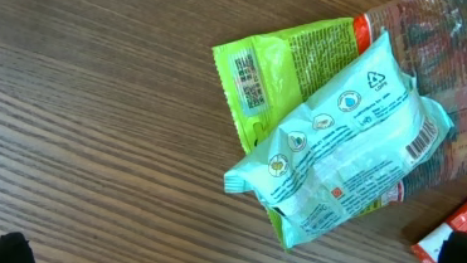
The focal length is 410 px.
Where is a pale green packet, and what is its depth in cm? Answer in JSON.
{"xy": [356, 136], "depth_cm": 22.6}
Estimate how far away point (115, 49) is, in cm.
22.9
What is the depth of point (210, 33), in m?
0.236
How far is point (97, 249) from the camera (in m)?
0.260
